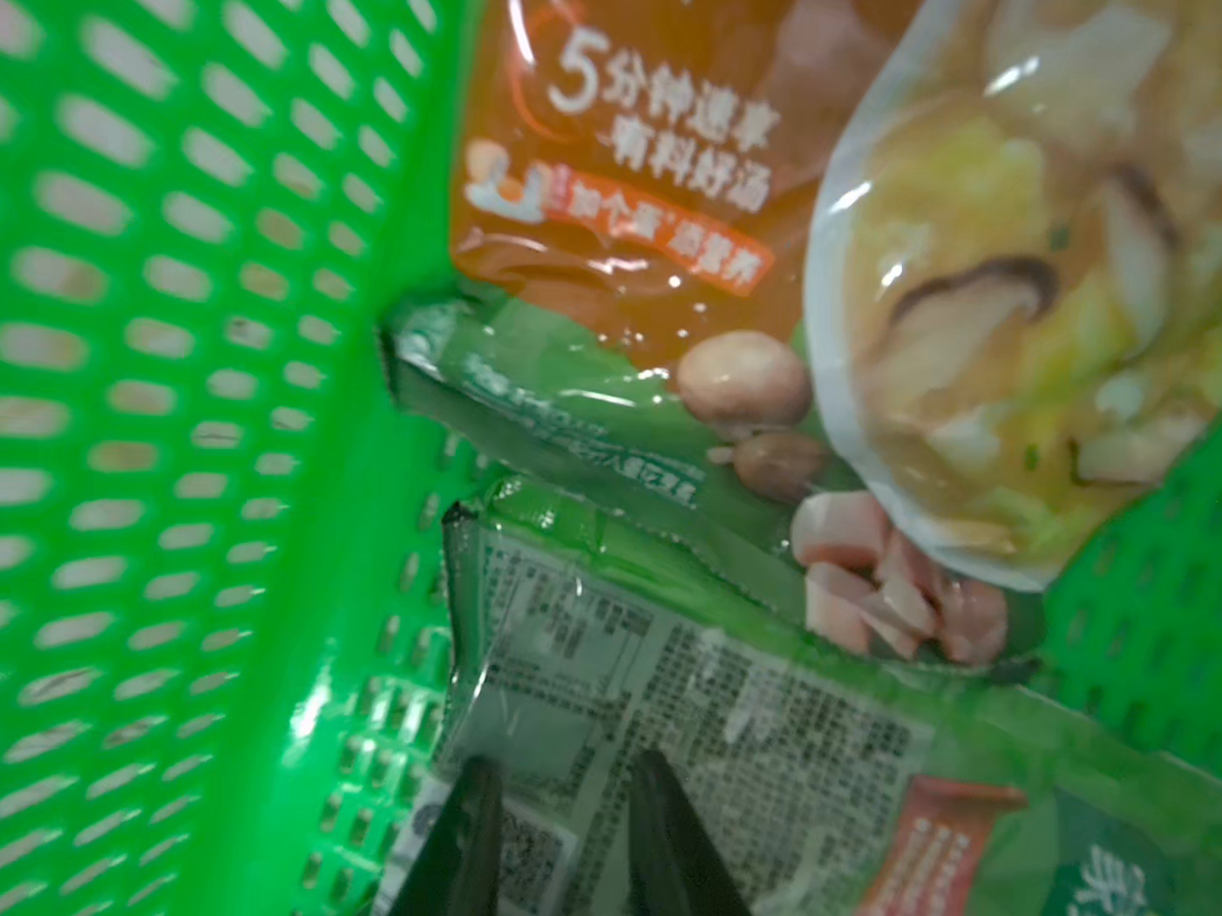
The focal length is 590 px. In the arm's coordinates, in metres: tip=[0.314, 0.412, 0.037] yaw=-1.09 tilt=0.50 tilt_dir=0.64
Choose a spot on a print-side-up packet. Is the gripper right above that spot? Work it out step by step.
Print-side-up packet: at (682, 717)
Going straight down, the gripper lands at: (563, 785)
Error right in the image ≈ 0.019 m
Error up in the image ≈ 0.012 m
Image right, in the arm's axes = (cos(yaw), sin(yaw)) = (cos(-1.09), sin(-1.09)) = (0.462, -0.887)
Image up, in the arm's axes = (-sin(yaw), cos(yaw)) = (0.887, 0.462)
Move = error right × image right + error up × image up = 0.019 × (0.462, -0.887) + 0.012 × (0.887, 0.462) = (0.019, -0.011) m
Target = tip + move = (0.314, 0.412) + (0.019, -0.011) = (0.333, 0.401) m
Length of the move = √(0.019² + (-0.011)²) = 0.022 m
Lined up (within 0.02 m)? 0.022 ≥ 0.02, so no
